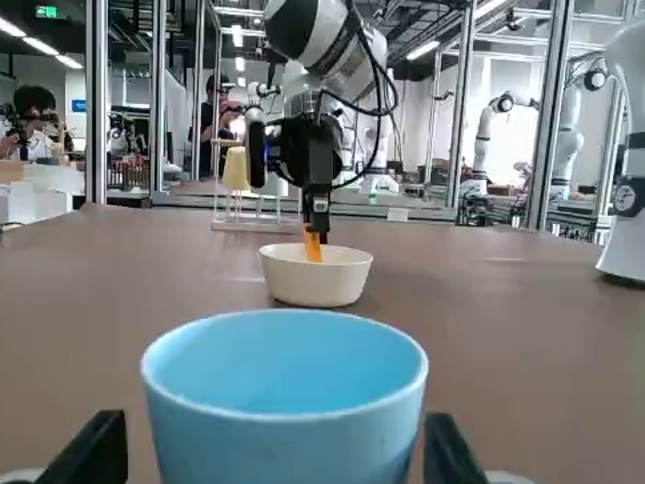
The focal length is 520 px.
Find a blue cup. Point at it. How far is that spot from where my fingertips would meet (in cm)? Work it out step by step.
Where the fingertips would meet: at (278, 419), depth ≈ 15.6 cm
Blue cup: at (308, 451), depth ≈ 10.8 cm
Forward = object depth − fingertip depth = 10.8 − 15.6 = -4.8 cm
Right of the fingertips ≈ 0.9 cm
Down from the fingertips ≈ -0.9 cm
Total distance = √(forward² + right² + down²) = √((-4.8)² + 0.9² + (-0.9)²) = 5.0 cm
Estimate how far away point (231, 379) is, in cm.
16.5
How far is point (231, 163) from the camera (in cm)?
108.8
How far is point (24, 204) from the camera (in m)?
1.020
